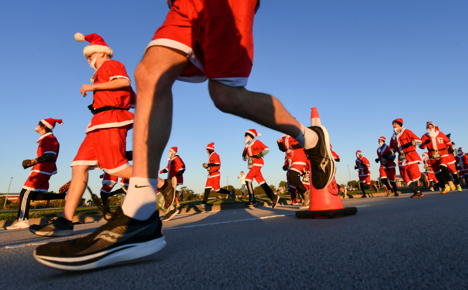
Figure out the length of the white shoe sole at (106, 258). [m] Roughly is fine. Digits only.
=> 0.3
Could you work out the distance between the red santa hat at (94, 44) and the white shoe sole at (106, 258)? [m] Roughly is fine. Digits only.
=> 2.0
